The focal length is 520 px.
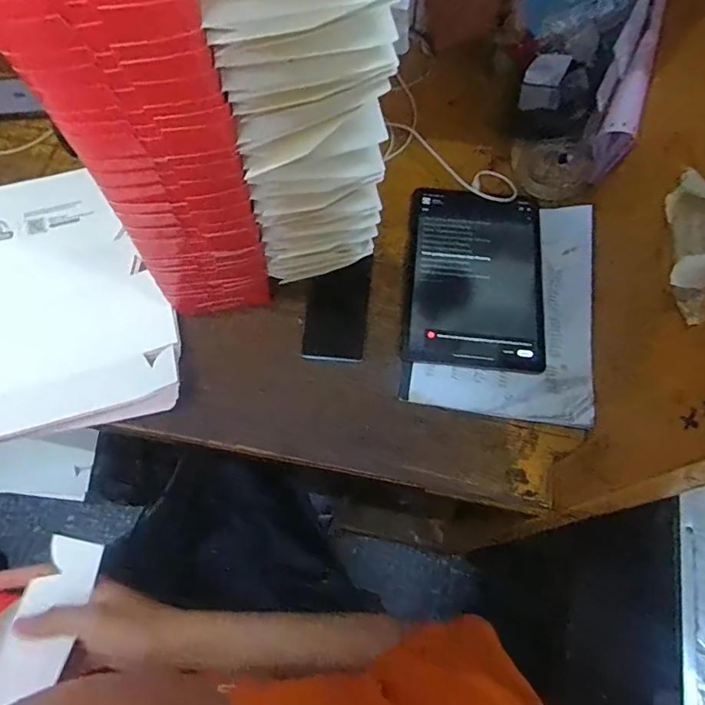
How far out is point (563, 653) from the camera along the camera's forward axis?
1.940ft

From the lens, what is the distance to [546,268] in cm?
65.2

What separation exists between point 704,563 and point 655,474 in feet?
0.64

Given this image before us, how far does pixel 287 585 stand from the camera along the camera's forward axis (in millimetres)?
644

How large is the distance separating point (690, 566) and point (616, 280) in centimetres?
30.0

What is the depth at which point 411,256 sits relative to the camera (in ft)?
2.15

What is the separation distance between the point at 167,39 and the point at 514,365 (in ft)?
1.46

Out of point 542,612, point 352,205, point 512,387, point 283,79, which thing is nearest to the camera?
point 283,79

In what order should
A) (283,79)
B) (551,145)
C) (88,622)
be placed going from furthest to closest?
(551,145) > (88,622) > (283,79)

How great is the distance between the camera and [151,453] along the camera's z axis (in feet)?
3.96

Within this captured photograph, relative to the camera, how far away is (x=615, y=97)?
1.883 ft

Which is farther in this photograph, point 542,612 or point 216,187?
point 542,612

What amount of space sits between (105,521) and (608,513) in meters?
1.10

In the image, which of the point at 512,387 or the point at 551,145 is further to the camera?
the point at 551,145

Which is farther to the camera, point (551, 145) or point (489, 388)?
point (551, 145)

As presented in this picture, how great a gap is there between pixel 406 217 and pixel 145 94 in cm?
39.5

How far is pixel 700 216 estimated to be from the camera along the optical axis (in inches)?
16.74

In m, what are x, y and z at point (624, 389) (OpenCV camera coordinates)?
(0.240, 0.033, 0.455)

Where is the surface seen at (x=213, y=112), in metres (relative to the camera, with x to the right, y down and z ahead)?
(-0.099, -0.171, 0.367)

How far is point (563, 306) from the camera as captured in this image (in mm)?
608

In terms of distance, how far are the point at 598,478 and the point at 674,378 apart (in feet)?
0.51

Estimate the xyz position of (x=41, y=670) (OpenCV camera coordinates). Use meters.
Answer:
(-0.244, 0.249, 0.405)

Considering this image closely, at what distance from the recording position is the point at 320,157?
43.3 cm
